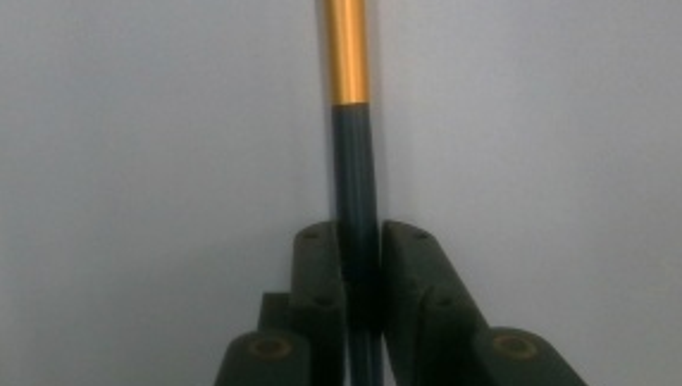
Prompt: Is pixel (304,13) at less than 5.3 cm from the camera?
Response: No.

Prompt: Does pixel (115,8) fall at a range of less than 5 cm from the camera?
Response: No.

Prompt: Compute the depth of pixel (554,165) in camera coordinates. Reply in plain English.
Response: Approximately 11.6 cm.

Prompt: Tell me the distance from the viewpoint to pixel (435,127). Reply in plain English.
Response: 11.4 cm.

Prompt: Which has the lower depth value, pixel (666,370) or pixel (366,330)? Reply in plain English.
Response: The nearer one is pixel (366,330).

